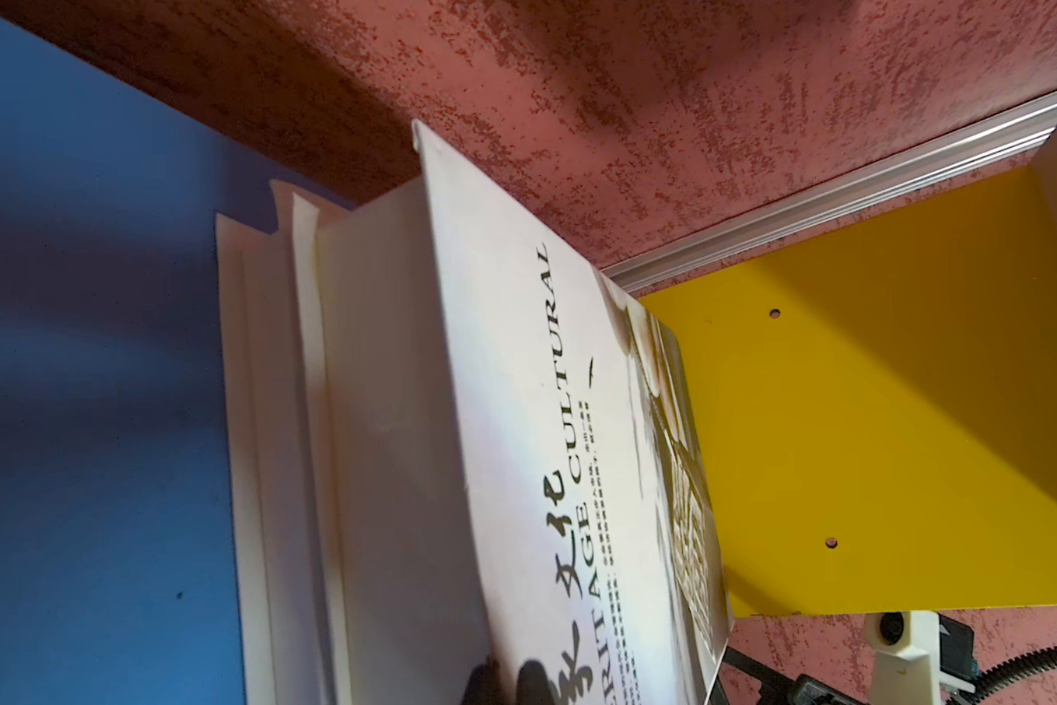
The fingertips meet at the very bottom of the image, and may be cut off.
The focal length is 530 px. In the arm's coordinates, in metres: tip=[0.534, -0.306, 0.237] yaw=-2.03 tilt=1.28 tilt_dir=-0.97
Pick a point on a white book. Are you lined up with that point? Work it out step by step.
White book: pixel (512, 534)
Spot straight below the gripper: (397, 694)
Gap right in the image: about -0.002 m
Gap up in the image: about 0.026 m
Image right, in the arm's axes = (cos(yaw), sin(yaw)) = (cos(-2.03), sin(-2.03)) = (-0.443, -0.896)
Image up, in the arm's axes = (-sin(yaw), cos(yaw)) = (0.896, -0.443)
Move = gap right * image right + gap up * image up = -0.002 * (-0.443, -0.896) + 0.026 * (0.896, -0.443) = (0.024, -0.010) m
Goal = tip + move = (0.534, -0.306) + (0.024, -0.010) = (0.558, -0.316) m
Length of the move = sqrt(0.024^2 + (-0.010)^2) = 0.026 m
Lined up (within 0.02 m)? 0.026 >= 0.02, so no
